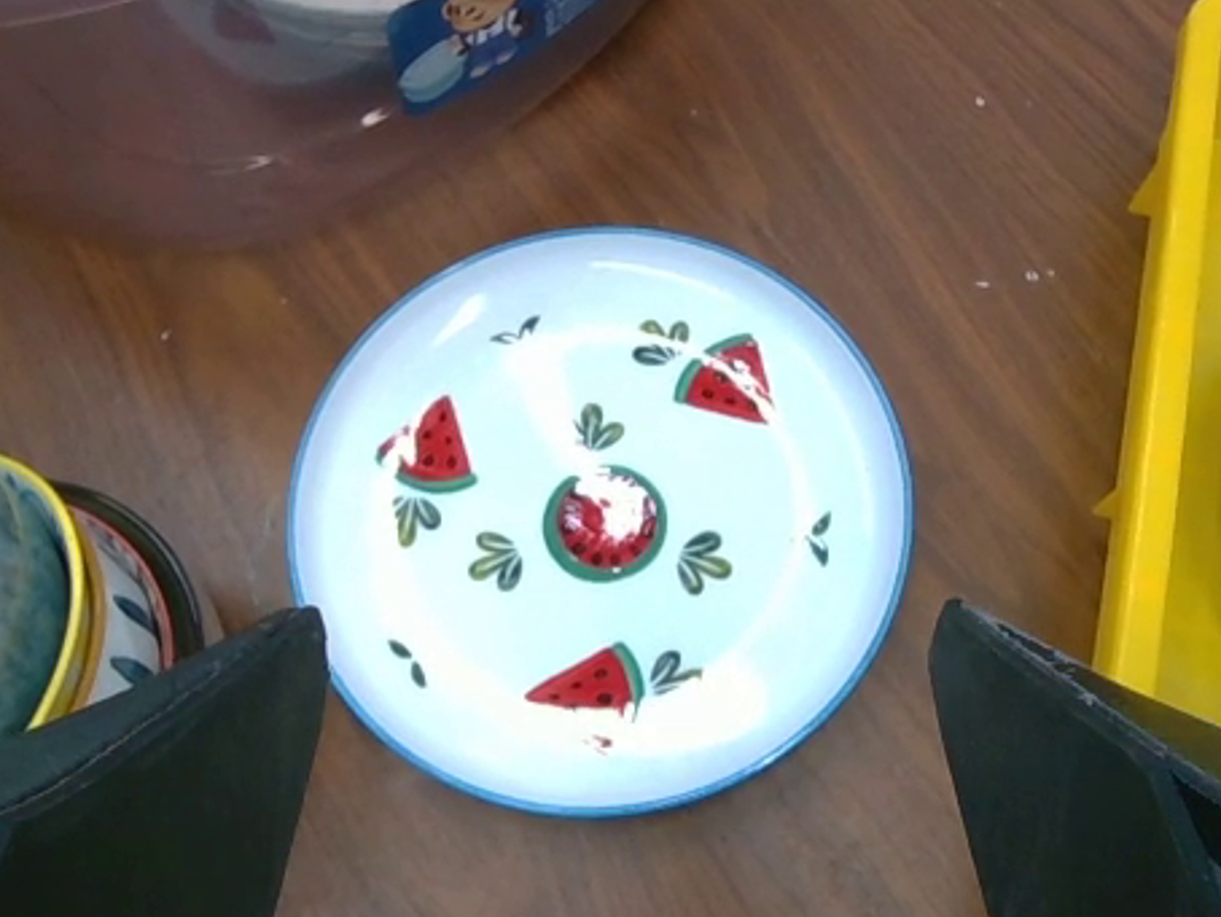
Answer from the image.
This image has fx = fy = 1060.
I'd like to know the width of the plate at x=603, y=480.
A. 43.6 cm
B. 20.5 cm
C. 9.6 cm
B
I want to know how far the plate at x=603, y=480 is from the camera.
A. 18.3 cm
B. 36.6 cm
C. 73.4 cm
B
